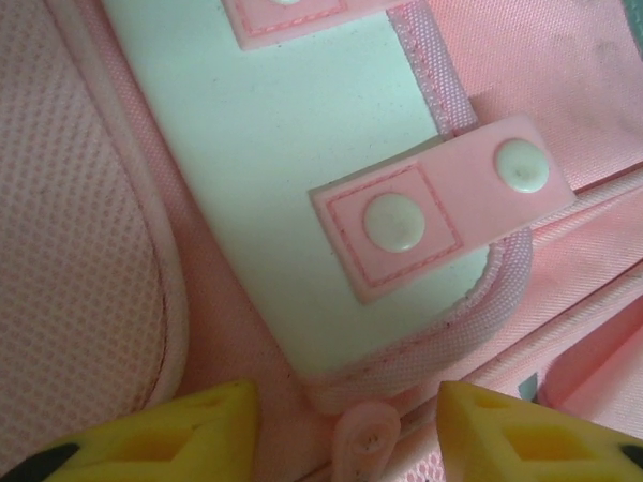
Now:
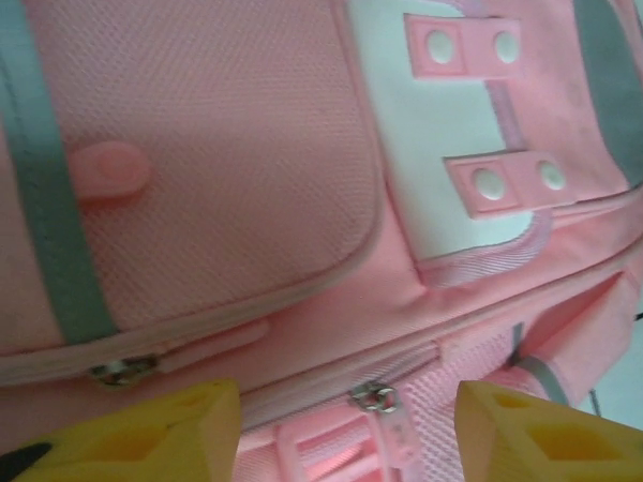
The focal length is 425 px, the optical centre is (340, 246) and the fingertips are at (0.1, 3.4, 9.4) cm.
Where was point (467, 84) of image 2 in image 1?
[349, 27]
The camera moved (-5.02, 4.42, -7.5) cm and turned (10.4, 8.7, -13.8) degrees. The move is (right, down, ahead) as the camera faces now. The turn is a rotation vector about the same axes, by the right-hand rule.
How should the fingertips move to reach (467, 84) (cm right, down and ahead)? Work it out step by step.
In image 1: (349, 27)
Lens distortion: small
Without the rotation = (349, 27) rotated by (-10.4, -8.7, 13.8) degrees = (326, 117)
Parallax in x = 326 - 467 = -141 px
Pixels from centre = 326 - 340 = -14 px
Depth = (focal length * move right - pixels from centre * move ahead) / parallax = (425 * (-5.02) - (-14) * (-7.5)) / (-141) = (-2133.5 - 105) / (-141) = -2238.5 / (-141) = 15.9 cm
Right of the camera = (x - centre x) * depth / focal length = (467 - 340) * 15.9 / 425 = 4.8 cm
Down from the camera = (y - centre y) * depth / focal length = (84 - 246) * 15.9 / 425 = -6.1 cm
Offset = (right, down, depth) - fingertips = (4.8, -6.1, 15.9) - (0.1, 3.4, 9.4) = (4.7, -9.5, 6.5) cm
Between the fingers? no
